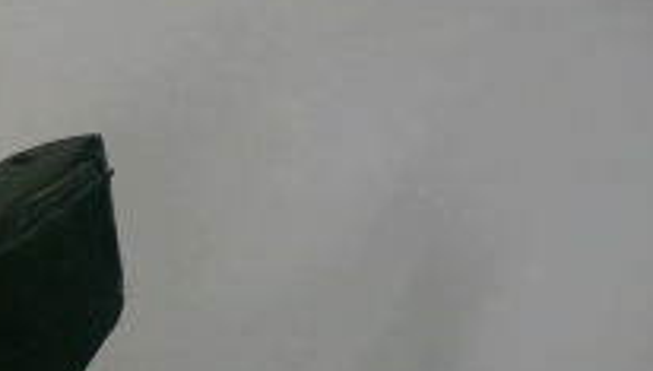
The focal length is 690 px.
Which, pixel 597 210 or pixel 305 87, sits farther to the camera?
pixel 305 87

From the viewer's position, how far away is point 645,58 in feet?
0.769

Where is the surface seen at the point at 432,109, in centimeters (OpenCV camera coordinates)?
(3.5, -2.5, 22.5)

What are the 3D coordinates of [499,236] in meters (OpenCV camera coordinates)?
(0.051, 0.015, 0.201)

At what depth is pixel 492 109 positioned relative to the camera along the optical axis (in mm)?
224

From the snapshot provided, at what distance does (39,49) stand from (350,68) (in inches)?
4.20

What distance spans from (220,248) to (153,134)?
47 millimetres

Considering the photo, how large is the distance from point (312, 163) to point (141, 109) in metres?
0.060

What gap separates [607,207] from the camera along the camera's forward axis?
20.5 cm

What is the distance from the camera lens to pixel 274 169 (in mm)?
215

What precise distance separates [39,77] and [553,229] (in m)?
0.174

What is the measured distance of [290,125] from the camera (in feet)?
0.731

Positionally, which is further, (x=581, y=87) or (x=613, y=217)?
(x=581, y=87)

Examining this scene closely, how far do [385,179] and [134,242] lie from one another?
0.076 m

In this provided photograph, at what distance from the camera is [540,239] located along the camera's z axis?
20.0 cm

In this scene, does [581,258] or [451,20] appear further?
[451,20]

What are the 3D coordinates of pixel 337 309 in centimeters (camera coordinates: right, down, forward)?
(0.3, 3.4, 19.0)

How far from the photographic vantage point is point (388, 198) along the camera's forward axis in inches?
8.19

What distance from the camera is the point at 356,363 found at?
0.183 meters

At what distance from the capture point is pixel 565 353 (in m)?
0.183
